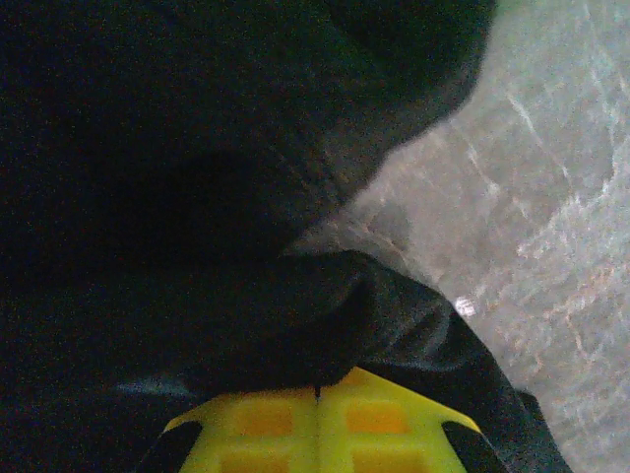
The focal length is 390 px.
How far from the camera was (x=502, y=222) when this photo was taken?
9.9 cm

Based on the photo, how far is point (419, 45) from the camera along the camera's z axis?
0.284ft

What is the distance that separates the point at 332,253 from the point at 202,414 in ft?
0.154

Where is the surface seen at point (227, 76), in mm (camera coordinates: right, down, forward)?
(-21, -36, 88)

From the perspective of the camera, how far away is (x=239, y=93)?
8.9 cm

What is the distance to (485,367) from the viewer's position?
0.339ft

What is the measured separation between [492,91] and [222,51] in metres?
0.064

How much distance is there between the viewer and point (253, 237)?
0.096 metres

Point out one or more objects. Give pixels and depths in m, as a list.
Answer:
- black cloth [197, 197]: 0.094 m

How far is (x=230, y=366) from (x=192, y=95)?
60 mm

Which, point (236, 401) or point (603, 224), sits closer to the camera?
point (236, 401)

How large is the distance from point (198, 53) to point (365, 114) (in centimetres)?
4.0

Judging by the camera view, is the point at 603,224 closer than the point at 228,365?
No

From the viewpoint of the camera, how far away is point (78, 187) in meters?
0.092

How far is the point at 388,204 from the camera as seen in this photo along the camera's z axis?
0.097 m

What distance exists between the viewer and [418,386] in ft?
0.337

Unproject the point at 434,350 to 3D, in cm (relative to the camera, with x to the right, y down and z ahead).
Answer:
(3.0, 3.1, 10.0)
